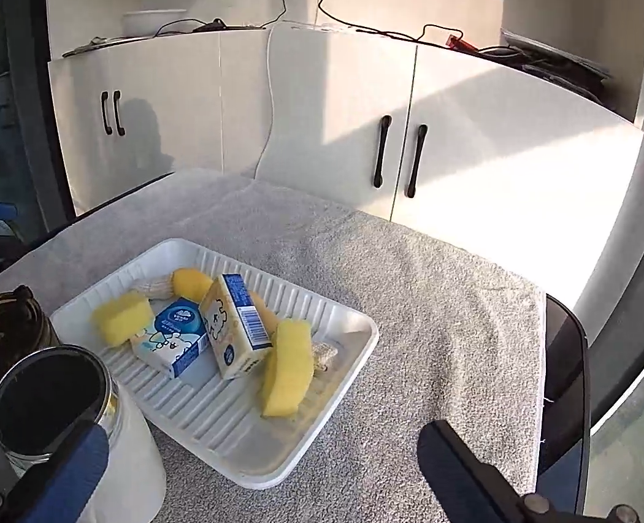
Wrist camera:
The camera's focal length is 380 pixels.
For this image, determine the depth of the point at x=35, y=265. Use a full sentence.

The distance from the camera to the point at x=35, y=265 is 16.4in.

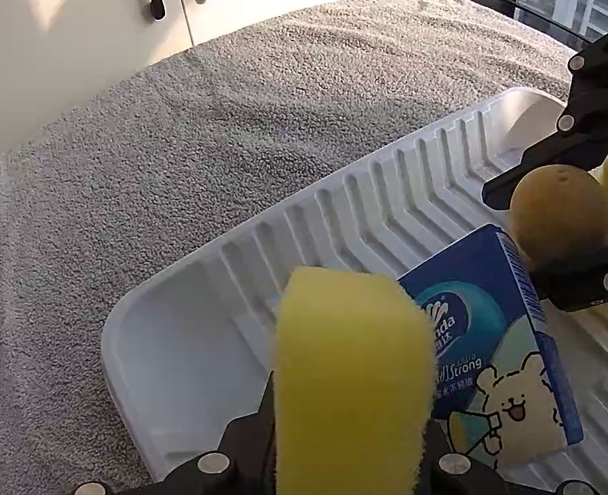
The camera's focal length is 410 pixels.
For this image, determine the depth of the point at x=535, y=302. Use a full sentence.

The distance from the camera to the point at x=535, y=302 is 4.5in.

